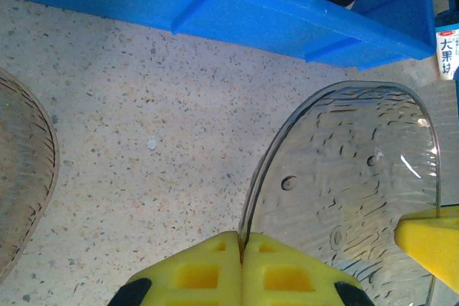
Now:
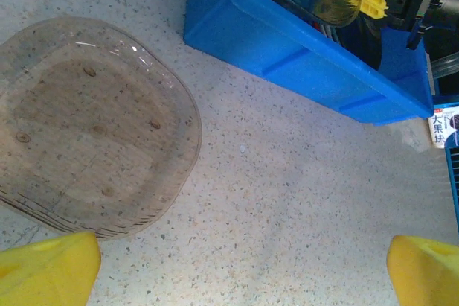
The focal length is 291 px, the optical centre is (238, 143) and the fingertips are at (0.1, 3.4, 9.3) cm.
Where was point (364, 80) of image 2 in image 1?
[320, 23]
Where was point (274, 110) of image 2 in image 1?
[202, 77]
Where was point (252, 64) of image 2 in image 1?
[150, 17]
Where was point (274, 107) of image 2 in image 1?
[203, 72]
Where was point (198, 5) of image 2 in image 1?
out of view
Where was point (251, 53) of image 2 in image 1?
[139, 2]
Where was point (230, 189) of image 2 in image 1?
[135, 205]
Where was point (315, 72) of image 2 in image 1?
[246, 19]
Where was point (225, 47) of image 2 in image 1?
out of view
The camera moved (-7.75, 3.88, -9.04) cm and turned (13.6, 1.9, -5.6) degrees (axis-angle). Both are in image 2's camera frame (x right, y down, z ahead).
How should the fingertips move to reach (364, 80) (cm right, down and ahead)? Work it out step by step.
Same point in image 1: (320, 23)
Lens distortion: small
With the camera's turn undone = (320, 23) rotated by (-13.6, -1.9, 5.6) degrees = (312, 106)
Parallax in x = 312 - 364 = -52 px
Pixels from centre = 312 - 238 = 74 px
Depth = (focal length · move right - pixels from centre · move ahead) / parallax = (291 · (-7.75) - 74 · (-9.04)) / (-52) = (-2255.25 - (-668.96)) / (-52) = -1586.29 / (-52) = 30.5 cm
Right of the camera ≈ 13.4 cm
Down from the camera ≈ -6.6 cm
Offset = (right, down, depth) - fingertips = (13.4, -6.6, 30.5) - (0.1, 3.4, 9.3) = (13.3, -10.0, 21.2) cm
Would closing now pinch that exact spot? no
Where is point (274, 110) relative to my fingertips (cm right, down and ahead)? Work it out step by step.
Same point in image 1: (202, 77)
Lens distortion: small
With the camera's turn undone = (202, 77) rotated by (-13.6, -1.9, 5.6) degrees = (196, 143)
Parallax in x = 196 - 274 = -78 px
Pixels from centre = 196 - 238 = -42 px
Depth = (focal length · move right - pixels from centre · move ahead) / parallax = (291 · (-7.75) - (-42) · (-9.04)) / (-78) = (-2255.25 - 379.68) / (-78) = -2634.93 / (-78) = 33.8 cm
Right of the camera = (x - centre x) · depth / focal length = (274 - 238) · 33.8 / 291 = 4.2 cm
Down from the camera = (y - centre y) · depth / focal length = (110 - 143) · 33.8 / 291 = -3.8 cm
Offset = (right, down, depth) - fingertips = (4.2, -3.8, 33.8) - (0.1, 3.4, 9.3) = (4.1, -7.2, 24.5) cm
Would closing now pinch that exact spot? no
